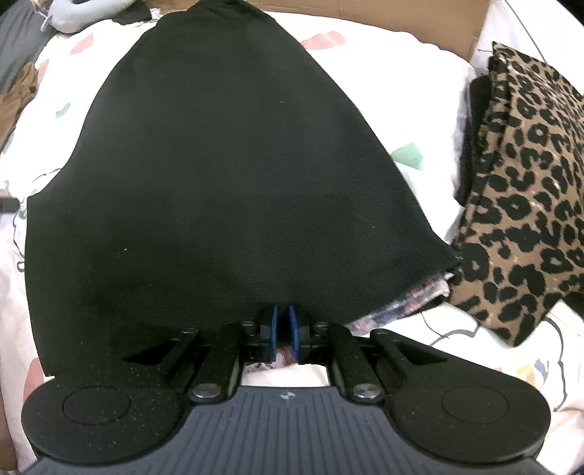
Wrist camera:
**So is pixel (x=169, y=211) further from the camera than 30 centimeters, would you say? Answer yes or no.**
No

**So is pixel (x=314, y=255) further from the camera than 40 centimeters, would you say? Answer yes or no.**
No

**So is pixel (x=411, y=369) further from the camera than 3.1 centimeters, would you say? Answer yes or no.**
Yes

**So is pixel (x=299, y=219) further from the camera than 23 centimeters, would you say? Answer yes or no.**
No

